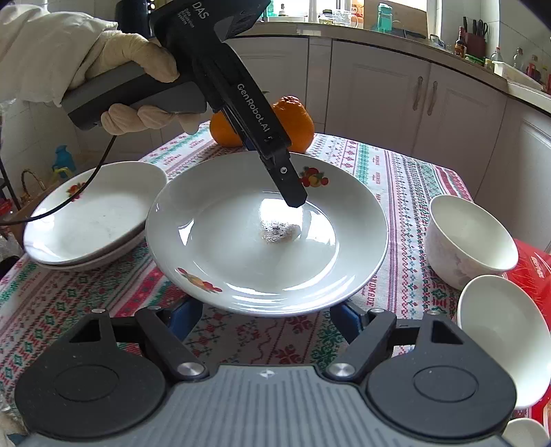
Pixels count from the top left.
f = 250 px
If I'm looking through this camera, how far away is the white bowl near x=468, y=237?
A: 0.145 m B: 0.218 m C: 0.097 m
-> B
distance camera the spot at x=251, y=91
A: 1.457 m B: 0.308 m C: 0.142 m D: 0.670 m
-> C
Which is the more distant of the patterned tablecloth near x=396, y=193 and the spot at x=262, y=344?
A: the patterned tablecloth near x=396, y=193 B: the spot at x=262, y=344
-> A
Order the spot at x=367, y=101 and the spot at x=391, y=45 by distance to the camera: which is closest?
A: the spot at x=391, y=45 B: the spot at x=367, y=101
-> A
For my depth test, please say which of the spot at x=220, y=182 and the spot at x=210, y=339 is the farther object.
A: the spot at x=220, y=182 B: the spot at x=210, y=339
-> A
